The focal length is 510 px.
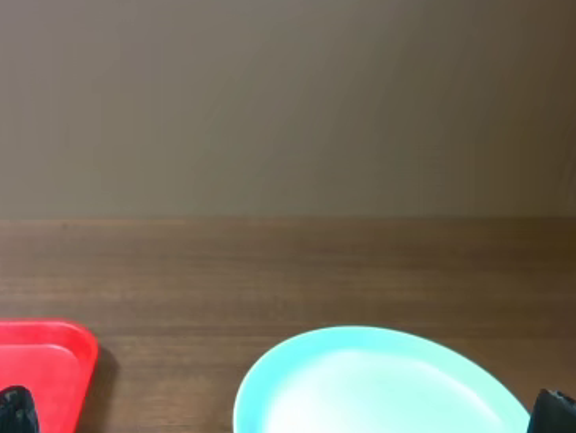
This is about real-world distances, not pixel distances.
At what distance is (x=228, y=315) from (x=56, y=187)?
28.2 cm

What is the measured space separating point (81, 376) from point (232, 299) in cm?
15.1

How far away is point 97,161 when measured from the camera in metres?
0.578

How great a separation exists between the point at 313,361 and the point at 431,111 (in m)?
0.369

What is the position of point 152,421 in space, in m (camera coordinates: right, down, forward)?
(-0.088, 0.133, 0.330)

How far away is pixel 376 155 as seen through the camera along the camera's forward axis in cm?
62.3

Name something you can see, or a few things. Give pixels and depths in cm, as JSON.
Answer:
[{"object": "plates", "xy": [382, 414], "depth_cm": 33.4}]

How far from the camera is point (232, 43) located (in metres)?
0.547

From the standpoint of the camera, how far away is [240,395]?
1.013 feet

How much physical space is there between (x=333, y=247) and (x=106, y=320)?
0.255 metres

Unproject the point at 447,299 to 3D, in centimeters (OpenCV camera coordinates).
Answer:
(15.1, 7.9, 48.5)

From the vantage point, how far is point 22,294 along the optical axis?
17.84 inches

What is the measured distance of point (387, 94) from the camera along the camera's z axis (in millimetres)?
594

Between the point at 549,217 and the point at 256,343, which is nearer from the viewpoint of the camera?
the point at 256,343

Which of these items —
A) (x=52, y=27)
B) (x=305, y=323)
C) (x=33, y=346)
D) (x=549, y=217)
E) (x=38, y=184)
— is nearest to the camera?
(x=33, y=346)

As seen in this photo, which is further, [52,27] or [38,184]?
[38,184]

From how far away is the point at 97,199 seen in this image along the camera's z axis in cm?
59.6

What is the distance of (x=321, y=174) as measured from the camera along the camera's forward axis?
24.55 inches
